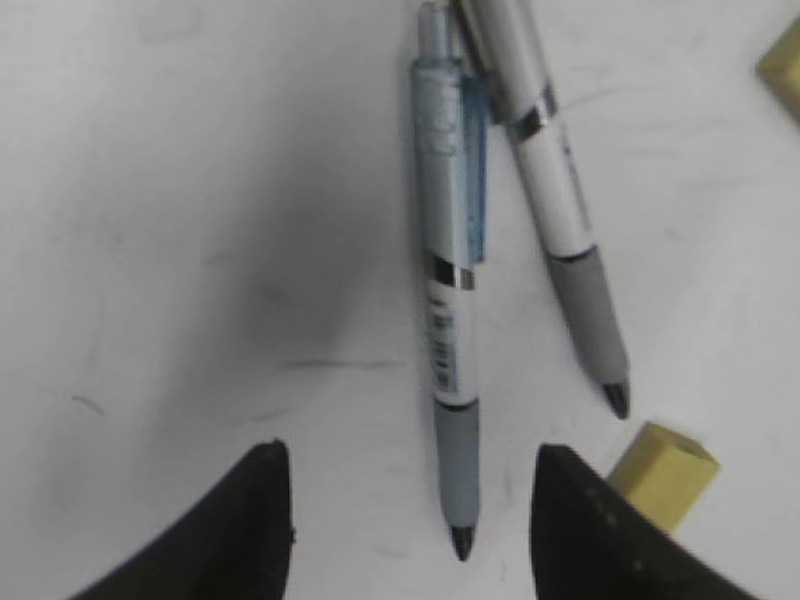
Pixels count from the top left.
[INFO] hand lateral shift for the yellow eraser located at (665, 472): right 0.08 m
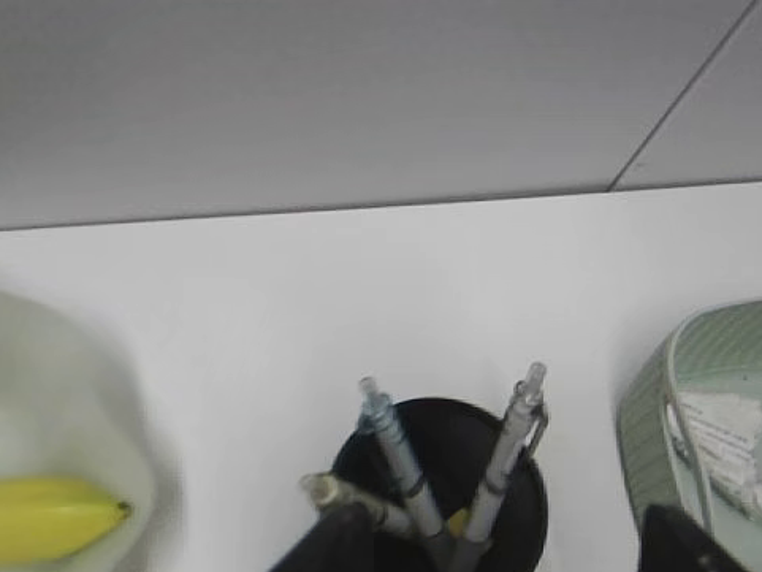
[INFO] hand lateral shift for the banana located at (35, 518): left 0.17 m
